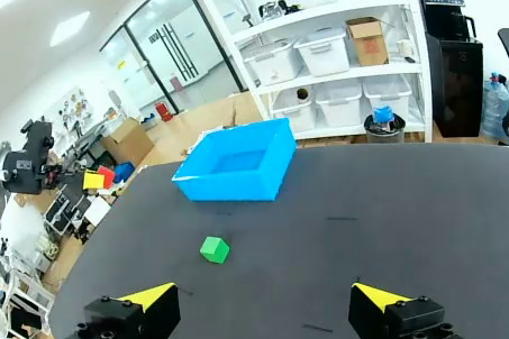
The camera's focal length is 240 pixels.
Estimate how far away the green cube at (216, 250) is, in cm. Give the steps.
Physical span ≈ 4.5 cm
Edge pixels: (202, 243), (227, 256)
Apparent span = √((227 - 202)² + (256 - 243)²) = 28 px
Distance = focal length × physical span / apparent span = 240 × 4.5 / 28 = 38.6 cm
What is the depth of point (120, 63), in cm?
338.9
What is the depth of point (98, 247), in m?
0.562
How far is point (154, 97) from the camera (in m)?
3.927
